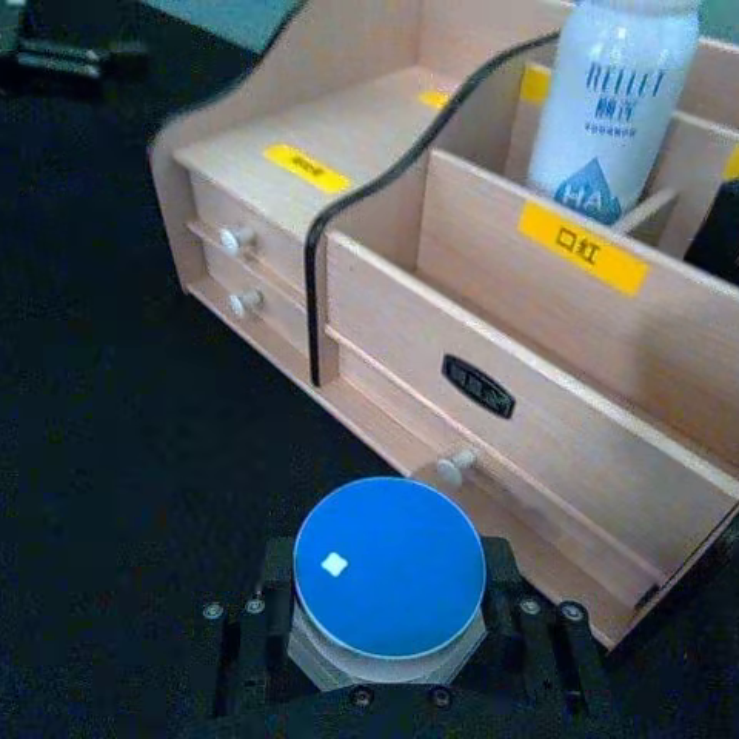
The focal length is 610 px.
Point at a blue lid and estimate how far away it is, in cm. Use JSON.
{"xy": [388, 567], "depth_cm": 15.2}
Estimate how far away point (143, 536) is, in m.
0.240
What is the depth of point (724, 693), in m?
0.203
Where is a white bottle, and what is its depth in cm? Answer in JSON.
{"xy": [616, 96], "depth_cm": 19.6}
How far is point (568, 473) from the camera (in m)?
0.195
